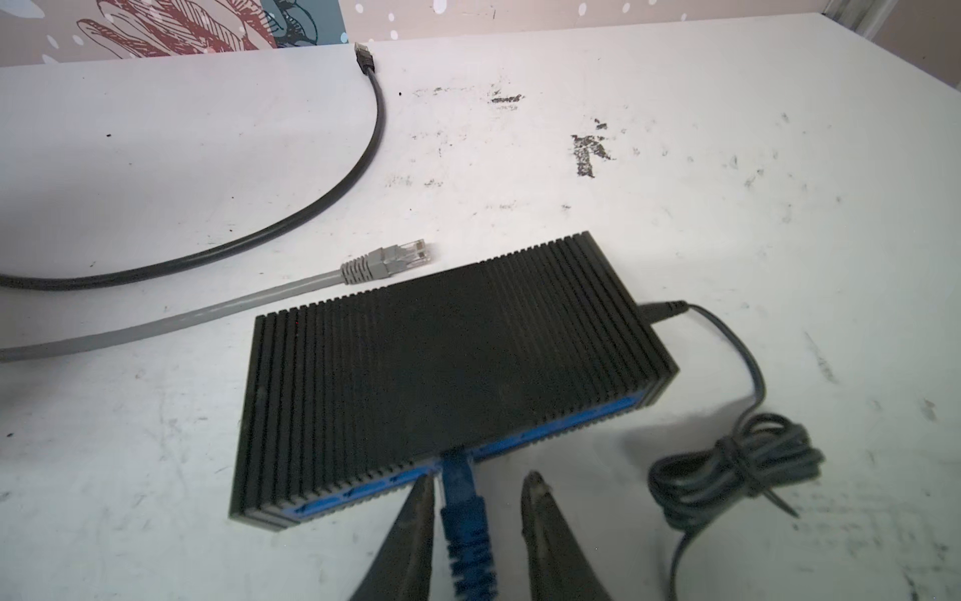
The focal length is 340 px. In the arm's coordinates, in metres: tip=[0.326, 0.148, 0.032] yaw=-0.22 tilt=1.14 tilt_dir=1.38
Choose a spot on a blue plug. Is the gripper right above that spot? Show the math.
Blue plug: pixel (464, 500)
Spot straight below the gripper: (475, 488)
Offset right in the image ≈ -0.003 m
Offset up in the image ≈ -0.003 m
Image right, in the arm's axes = (cos(yaw), sin(yaw)) = (cos(-0.22), sin(-0.22)) = (0.976, -0.218)
Image up, in the arm's axes = (-sin(yaw), cos(yaw)) = (0.218, 0.976)
Move = offset right × image right + offset up × image up = -0.003 × (0.976, -0.218) + (-0.003) × (0.218, 0.976) = (-0.004, -0.002) m
New position = tip + move = (0.326, 0.148) + (-0.004, -0.002) = (0.322, 0.146) m
Distance to move = √((-0.004)² + (-0.002)²) = 0.004 m
Lined up (within 0.02 m)? 0.004 < 0.02, so yes
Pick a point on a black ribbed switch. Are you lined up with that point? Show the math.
Black ribbed switch: pixel (452, 364)
Spot straight below the gripper: (475, 488)
Offset right in the image ≈ -0.008 m
Offset up in the image ≈ 0.036 m
Image right, in the arm's axes = (cos(yaw), sin(yaw)) = (cos(-0.22), sin(-0.22)) = (0.976, -0.218)
Image up, in the arm's axes = (-sin(yaw), cos(yaw)) = (0.218, 0.976)
Move = offset right × image right + offset up × image up = -0.008 × (0.976, -0.218) + 0.036 × (0.218, 0.976) = (0.000, 0.037) m
New position = tip + move = (0.326, 0.148) + (0.000, 0.037) = (0.326, 0.185) m
Distance to move = √(0.000² + 0.037²) = 0.037 m
Lined up (within 0.02 m)? 0.037 ≥ 0.02, so no
